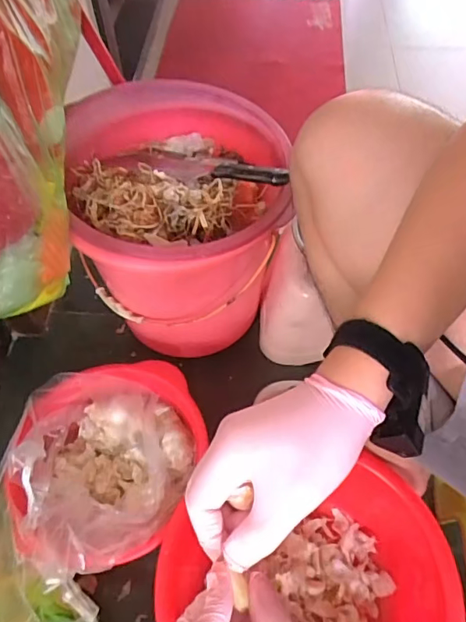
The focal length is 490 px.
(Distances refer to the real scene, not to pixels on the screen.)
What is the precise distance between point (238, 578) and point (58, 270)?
1.042 feet

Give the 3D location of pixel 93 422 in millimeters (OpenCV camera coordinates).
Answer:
(-214, 171, 745)

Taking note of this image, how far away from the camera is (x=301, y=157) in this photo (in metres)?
0.45

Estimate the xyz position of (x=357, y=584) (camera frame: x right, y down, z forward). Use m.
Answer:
(0.169, 0.372, 0.661)

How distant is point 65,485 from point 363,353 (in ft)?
1.79

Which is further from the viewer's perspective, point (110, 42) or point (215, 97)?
point (110, 42)

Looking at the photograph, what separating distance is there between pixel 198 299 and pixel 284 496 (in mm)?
444

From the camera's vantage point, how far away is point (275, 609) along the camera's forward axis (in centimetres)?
26.4

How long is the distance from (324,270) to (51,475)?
0.49 metres

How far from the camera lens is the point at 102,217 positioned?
25.10 inches

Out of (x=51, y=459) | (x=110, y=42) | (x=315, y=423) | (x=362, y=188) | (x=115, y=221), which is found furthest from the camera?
(x=110, y=42)

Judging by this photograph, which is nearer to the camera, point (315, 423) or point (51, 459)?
point (315, 423)

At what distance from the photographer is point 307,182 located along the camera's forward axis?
1.469ft

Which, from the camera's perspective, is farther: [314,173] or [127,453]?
[127,453]

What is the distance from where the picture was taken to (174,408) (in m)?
0.73

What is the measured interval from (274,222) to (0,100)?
34.0 cm

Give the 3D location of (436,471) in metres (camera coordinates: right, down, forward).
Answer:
(0.185, 0.145, 0.442)

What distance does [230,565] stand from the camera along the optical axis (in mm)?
282

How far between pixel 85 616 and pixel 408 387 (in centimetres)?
48.5

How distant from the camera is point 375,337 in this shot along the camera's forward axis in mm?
310

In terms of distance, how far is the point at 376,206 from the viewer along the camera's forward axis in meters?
0.41

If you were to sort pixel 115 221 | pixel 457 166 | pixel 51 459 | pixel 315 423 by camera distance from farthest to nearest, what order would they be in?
1. pixel 51 459
2. pixel 115 221
3. pixel 457 166
4. pixel 315 423

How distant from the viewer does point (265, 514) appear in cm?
27.4
